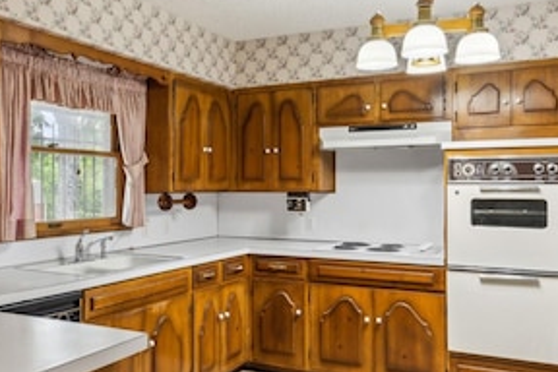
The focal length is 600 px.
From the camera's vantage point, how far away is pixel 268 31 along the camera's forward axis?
4.36 meters

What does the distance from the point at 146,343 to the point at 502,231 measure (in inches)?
98.2

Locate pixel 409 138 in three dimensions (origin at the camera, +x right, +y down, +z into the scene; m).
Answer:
(0.82, -0.30, 3.95)

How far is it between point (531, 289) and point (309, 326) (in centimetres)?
135

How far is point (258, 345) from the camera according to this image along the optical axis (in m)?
4.11

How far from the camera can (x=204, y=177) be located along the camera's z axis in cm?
418

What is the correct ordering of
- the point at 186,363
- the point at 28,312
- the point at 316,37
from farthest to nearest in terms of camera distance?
1. the point at 316,37
2. the point at 186,363
3. the point at 28,312

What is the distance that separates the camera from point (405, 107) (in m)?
4.03

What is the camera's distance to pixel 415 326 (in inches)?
145

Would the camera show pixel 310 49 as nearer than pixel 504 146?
No

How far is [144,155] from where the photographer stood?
152 inches

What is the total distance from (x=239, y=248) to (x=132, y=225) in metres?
0.73

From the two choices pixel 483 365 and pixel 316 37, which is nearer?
pixel 483 365

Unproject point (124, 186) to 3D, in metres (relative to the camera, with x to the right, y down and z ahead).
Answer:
(-0.99, 0.01, 3.78)

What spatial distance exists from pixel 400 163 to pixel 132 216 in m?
1.89

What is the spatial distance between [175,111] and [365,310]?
5.75ft

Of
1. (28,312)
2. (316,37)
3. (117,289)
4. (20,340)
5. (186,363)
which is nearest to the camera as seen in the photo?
(20,340)

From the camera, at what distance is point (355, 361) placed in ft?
12.6

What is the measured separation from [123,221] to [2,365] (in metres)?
2.49

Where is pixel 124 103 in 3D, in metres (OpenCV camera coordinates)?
(-0.97, -0.51, 3.71)

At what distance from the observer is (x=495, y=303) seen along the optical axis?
137 inches

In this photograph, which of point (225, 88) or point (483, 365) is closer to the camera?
point (483, 365)

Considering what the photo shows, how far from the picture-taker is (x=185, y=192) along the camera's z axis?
14.1ft
